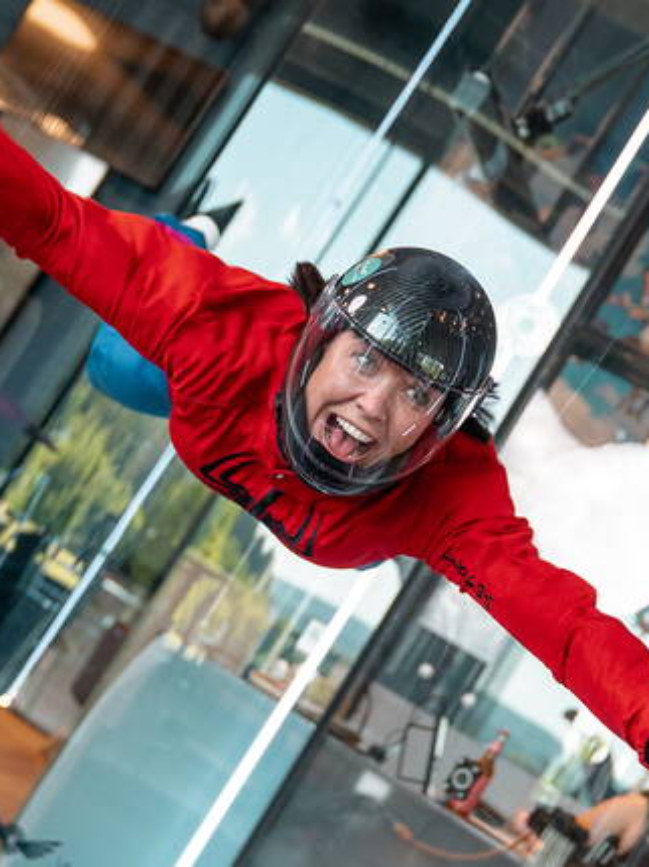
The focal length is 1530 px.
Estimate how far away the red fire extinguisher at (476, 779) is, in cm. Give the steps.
Endpoints: (502, 731), (458, 815)
True size ~ 24.0 cm
Size in pixels = sqrt((502 - 458)**2 + (815 - 731)**2) = 95 px
Depth = focal length * true size / size in pixels = 1530 * 24.0 / 95 = 386.5 cm
